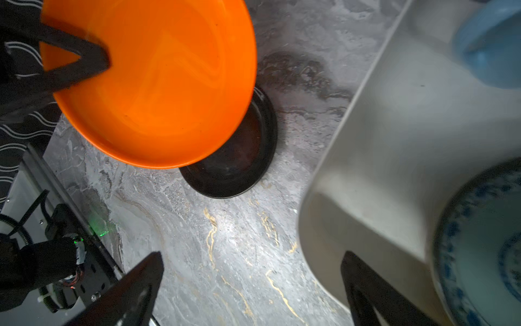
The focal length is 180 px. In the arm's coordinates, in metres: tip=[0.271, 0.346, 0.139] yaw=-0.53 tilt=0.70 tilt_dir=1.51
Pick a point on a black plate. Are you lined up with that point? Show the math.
Black plate: pixel (230, 171)
Spot straight below the gripper: (288, 219)
Gap right in the picture ≈ -0.075 m
Gap up in the picture ≈ 0.055 m
Picture right, in the arm's axes = (cos(yaw), sin(yaw)) = (cos(-0.53), sin(-0.53)) = (0.863, -0.506)
Picture up, in the arm's axes = (-sin(yaw), cos(yaw)) = (0.506, 0.863)
Move = gap right × picture right + gap up × picture up = -0.075 × (0.863, -0.506) + 0.055 × (0.506, 0.863) = (-0.037, 0.085) m
Goal = tip + move = (0.271, 0.346) + (-0.037, 0.085) = (0.234, 0.431) m
Length of the move = √((-0.037)² + 0.085²) = 0.093 m
Lined up (within 0.02 m)? 0.093 ≥ 0.02, so no
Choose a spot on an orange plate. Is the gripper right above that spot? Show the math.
Orange plate: pixel (161, 109)
Spot straight below the gripper: (288, 219)
Gap right in the picture ≈ -0.091 m
Gap up in the picture ≈ 0.100 m
Picture right, in the arm's axes = (cos(yaw), sin(yaw)) = (cos(-0.53), sin(-0.53)) = (0.863, -0.506)
Picture up, in the arm's axes = (-sin(yaw), cos(yaw)) = (0.506, 0.863)
Move = gap right × picture right + gap up × picture up = -0.091 × (0.863, -0.506) + 0.100 × (0.506, 0.863) = (-0.028, 0.132) m
Goal = tip + move = (0.271, 0.346) + (-0.028, 0.132) = (0.243, 0.478) m
Length of the move = √((-0.028)² + 0.132²) = 0.135 m
Lined up (within 0.02 m)? 0.135 ≥ 0.02, so no
